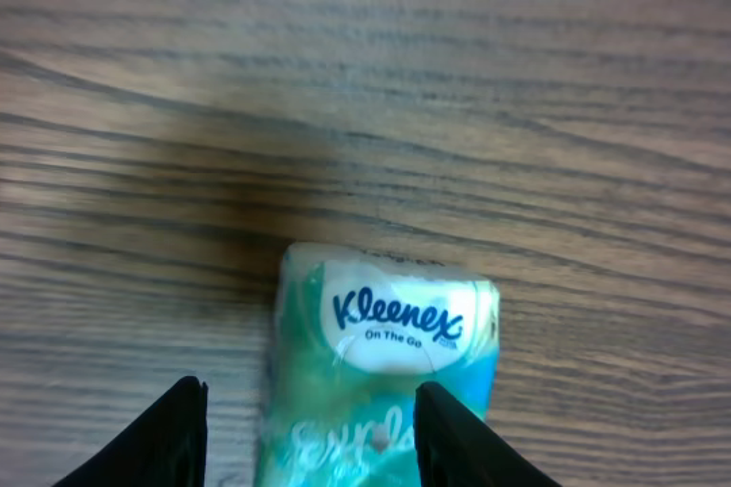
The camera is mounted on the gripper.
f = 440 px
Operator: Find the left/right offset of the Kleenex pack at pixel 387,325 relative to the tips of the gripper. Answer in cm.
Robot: Best guess: 1.5 centimeters to the right.
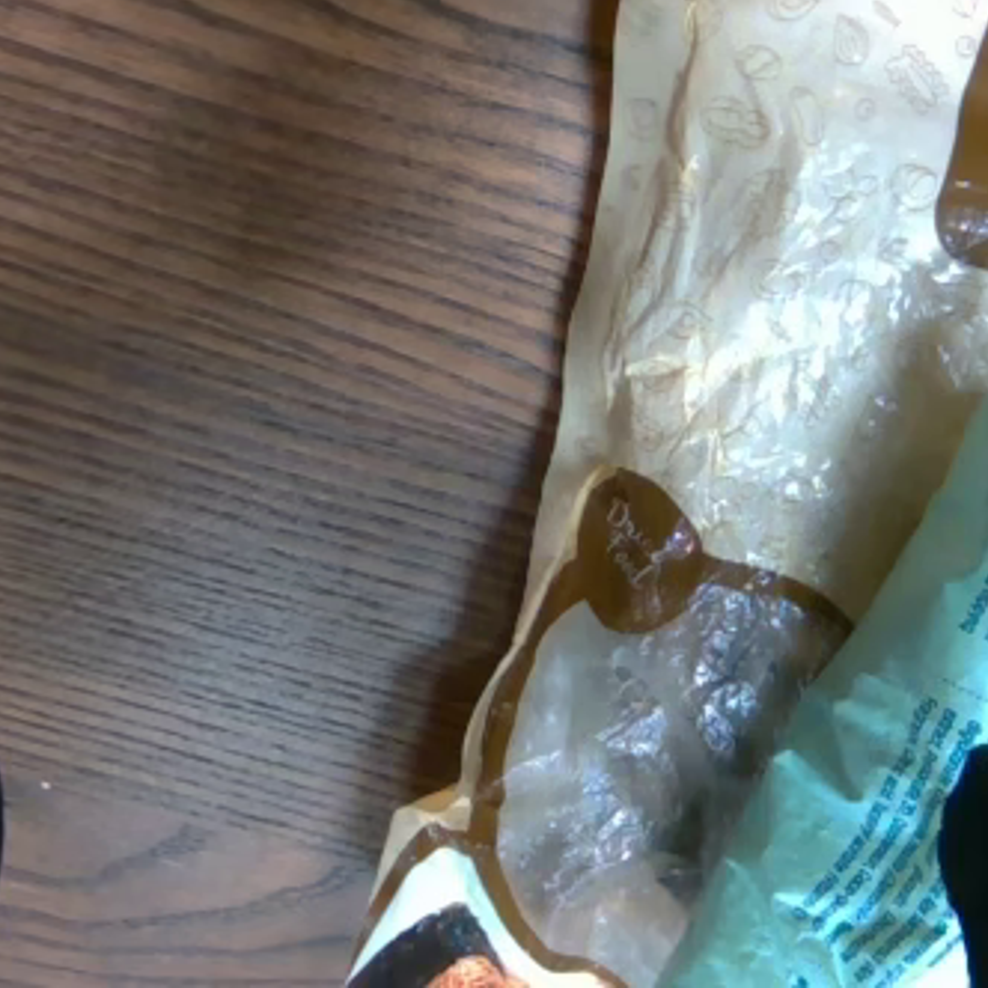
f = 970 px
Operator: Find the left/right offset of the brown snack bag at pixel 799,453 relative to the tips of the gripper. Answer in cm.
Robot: Best guess: 4.6 centimeters to the right.
